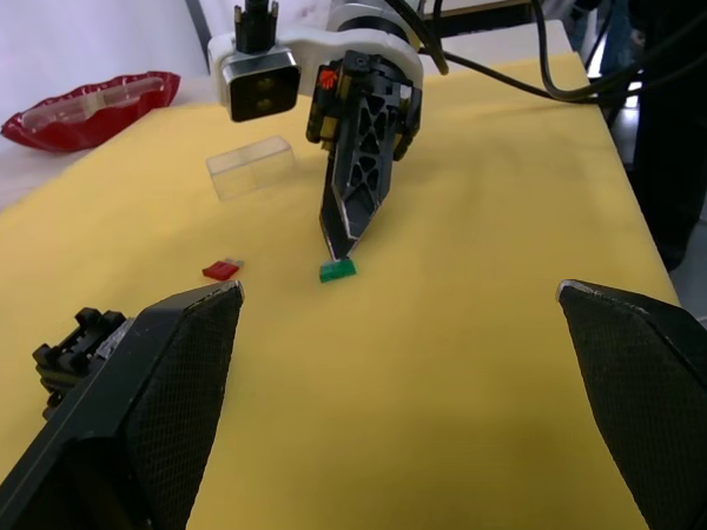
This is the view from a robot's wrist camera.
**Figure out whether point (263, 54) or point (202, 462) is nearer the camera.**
point (202, 462)

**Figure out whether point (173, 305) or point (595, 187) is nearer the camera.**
point (173, 305)

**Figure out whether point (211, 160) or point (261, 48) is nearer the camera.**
point (261, 48)

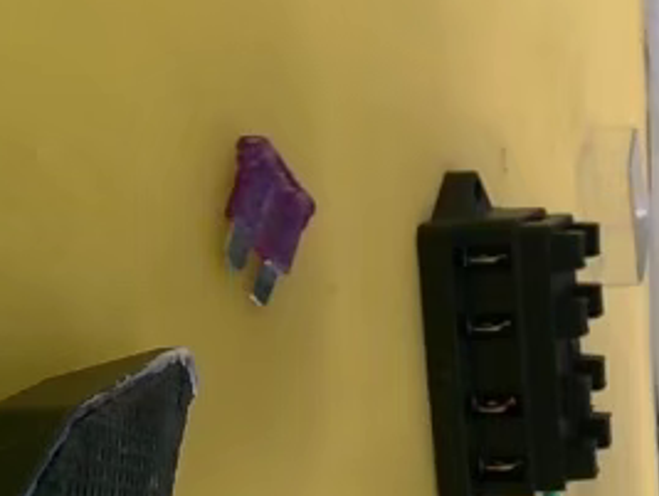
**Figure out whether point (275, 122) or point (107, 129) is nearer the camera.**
point (107, 129)

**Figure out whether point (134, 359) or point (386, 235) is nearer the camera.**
point (134, 359)

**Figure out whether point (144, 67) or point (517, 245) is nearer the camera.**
point (144, 67)

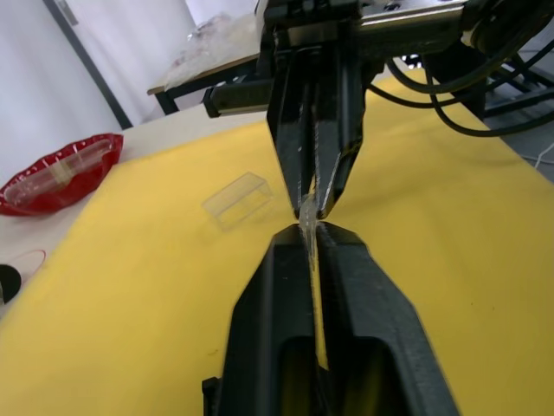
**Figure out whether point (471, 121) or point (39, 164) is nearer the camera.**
point (471, 121)

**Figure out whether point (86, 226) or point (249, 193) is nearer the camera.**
point (249, 193)

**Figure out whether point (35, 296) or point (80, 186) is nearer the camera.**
point (35, 296)

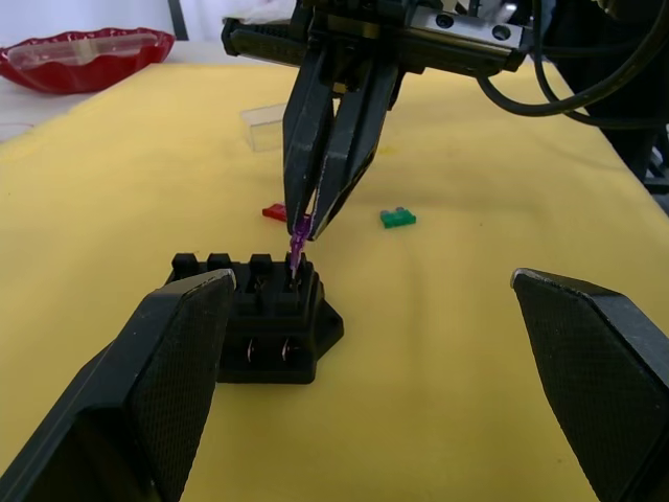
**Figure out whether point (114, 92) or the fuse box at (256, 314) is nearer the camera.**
the fuse box at (256, 314)

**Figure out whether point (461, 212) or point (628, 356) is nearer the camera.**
point (628, 356)

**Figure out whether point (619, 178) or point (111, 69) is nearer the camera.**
point (619, 178)

